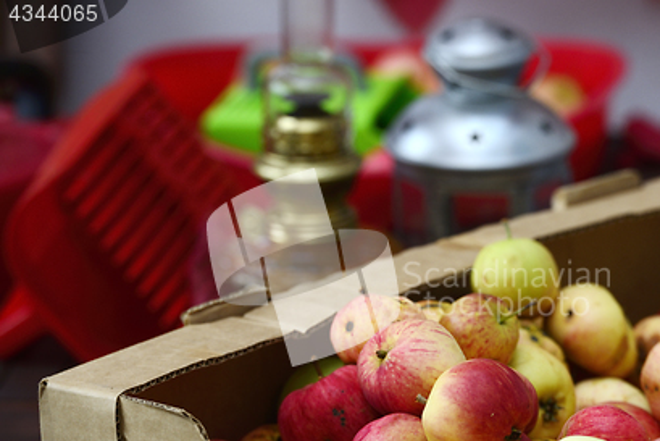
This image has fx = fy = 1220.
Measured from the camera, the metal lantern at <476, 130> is 897 mm away.
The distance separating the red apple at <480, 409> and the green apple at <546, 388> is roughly 81 mm.
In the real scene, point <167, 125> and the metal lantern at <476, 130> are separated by 251 mm, point to point.
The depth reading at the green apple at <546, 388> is 686 mm.
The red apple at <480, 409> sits 616 mm from the camera.
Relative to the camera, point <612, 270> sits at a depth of 791 mm.
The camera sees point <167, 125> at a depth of 963 mm.
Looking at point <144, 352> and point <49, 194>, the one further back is point <49, 194>.
